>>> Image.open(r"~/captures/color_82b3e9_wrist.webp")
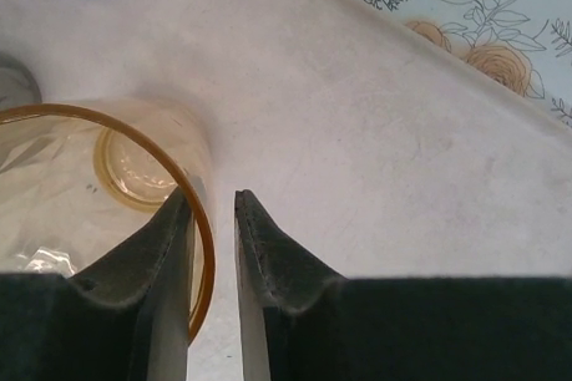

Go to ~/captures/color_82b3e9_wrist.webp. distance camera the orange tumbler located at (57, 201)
Estimated at 19.0 centimetres.
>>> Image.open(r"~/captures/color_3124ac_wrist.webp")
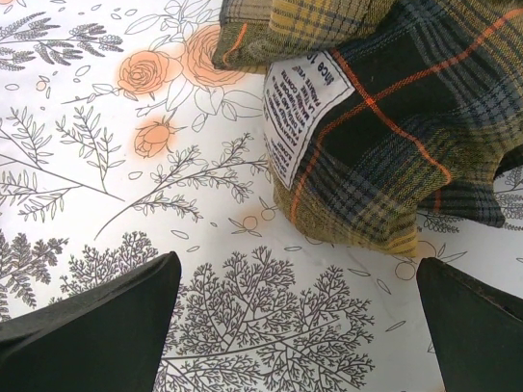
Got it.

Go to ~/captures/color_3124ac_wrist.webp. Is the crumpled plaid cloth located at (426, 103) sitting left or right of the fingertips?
That's right.
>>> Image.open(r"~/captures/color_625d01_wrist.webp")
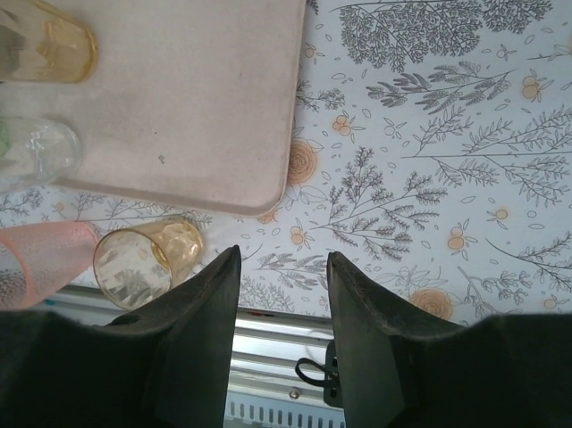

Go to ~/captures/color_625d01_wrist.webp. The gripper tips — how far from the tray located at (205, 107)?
Approximately 21.9 centimetres.
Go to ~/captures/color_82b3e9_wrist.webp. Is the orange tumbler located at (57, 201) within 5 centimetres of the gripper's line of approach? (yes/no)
no
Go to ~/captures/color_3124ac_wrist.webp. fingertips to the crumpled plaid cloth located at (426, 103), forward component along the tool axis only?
I'd say 1.7 centimetres.
